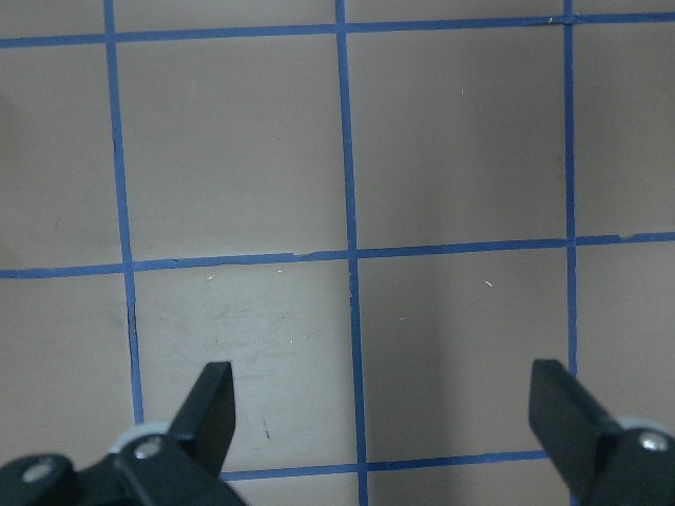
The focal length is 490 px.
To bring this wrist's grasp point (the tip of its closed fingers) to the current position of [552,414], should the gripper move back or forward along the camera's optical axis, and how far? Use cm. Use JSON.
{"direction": "back", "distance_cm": 3.1}

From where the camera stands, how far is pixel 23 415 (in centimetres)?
53.0

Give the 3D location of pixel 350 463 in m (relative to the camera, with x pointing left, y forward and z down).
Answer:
(-0.005, 0.547, 0.235)

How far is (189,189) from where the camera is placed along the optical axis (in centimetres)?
52.1

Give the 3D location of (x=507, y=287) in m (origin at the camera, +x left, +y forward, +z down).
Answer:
(-0.177, 0.541, 0.039)

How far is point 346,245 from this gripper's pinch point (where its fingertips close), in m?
0.38

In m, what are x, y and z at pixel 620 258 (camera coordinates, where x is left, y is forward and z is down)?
(-0.303, 0.544, 0.008)

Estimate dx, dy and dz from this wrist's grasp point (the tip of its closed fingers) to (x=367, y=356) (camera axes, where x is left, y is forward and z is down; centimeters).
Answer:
(-1.2, 38.1, 7.7)

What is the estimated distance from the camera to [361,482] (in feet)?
1.80

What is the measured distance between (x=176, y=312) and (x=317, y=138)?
240 millimetres

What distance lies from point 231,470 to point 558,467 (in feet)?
1.62

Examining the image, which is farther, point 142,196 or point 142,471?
point 142,196

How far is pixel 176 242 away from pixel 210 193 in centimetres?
6.4

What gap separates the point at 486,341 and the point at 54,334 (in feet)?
1.53

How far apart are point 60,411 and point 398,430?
36.8cm

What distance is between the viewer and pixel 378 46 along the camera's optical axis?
20.43 inches

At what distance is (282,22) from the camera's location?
51.5 cm

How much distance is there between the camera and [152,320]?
0.53 meters

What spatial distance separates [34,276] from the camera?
1.710 ft

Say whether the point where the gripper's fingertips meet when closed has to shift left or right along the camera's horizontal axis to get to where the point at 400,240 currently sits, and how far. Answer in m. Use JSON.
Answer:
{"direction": "right", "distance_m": 0.047}

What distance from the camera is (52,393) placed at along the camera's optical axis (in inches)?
20.88

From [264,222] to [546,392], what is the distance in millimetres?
425

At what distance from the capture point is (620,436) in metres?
0.10

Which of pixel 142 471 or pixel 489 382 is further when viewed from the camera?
pixel 489 382
